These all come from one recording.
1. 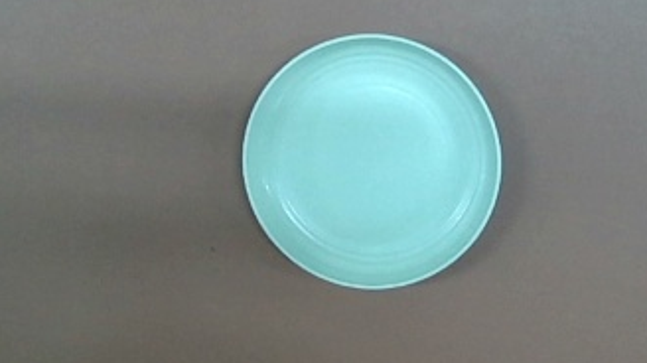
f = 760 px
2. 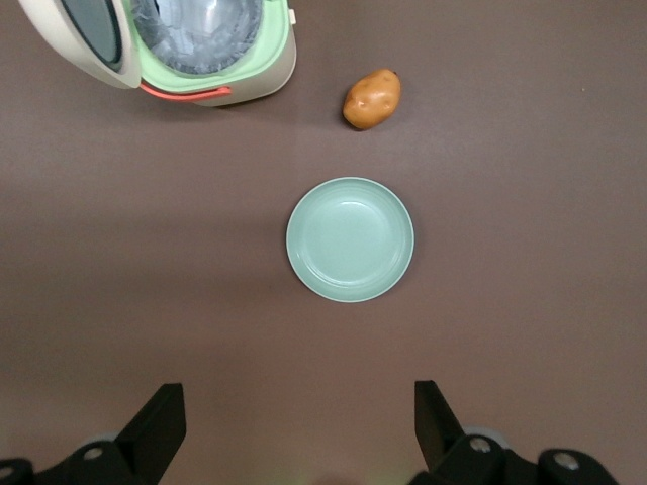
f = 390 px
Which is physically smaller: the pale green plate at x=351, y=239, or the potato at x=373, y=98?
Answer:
the potato
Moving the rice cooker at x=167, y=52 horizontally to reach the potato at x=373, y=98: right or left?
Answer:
right
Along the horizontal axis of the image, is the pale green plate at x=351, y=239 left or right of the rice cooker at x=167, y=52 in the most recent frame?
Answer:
right
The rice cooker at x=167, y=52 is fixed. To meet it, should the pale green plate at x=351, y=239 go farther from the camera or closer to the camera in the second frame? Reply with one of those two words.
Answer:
closer
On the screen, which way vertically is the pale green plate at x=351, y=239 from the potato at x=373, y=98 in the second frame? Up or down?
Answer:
down
